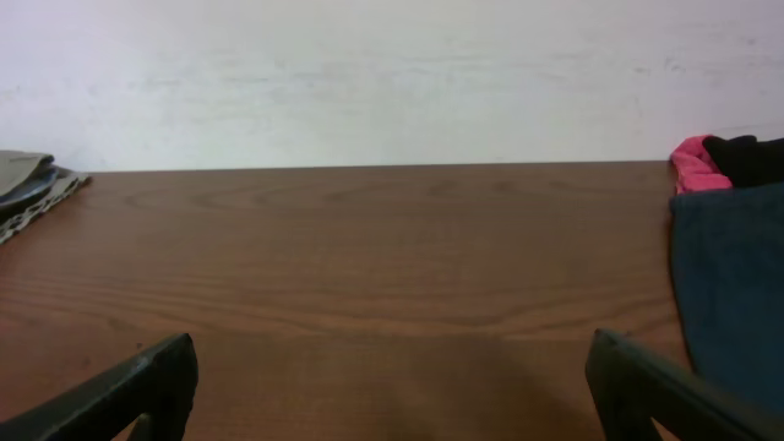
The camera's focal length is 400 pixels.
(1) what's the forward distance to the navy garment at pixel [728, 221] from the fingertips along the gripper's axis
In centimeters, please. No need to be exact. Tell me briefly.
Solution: Around 27 centimetres forward.
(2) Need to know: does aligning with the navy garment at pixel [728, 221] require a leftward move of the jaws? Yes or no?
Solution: No.
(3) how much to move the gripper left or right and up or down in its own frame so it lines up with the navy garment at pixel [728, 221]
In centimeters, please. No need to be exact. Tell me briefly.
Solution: Move the gripper 32 centimetres right and 9 centimetres down.
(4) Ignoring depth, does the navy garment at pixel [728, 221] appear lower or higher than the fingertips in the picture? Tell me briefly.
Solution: The navy garment at pixel [728, 221] is higher in the picture.
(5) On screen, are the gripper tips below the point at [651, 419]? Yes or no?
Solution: No.
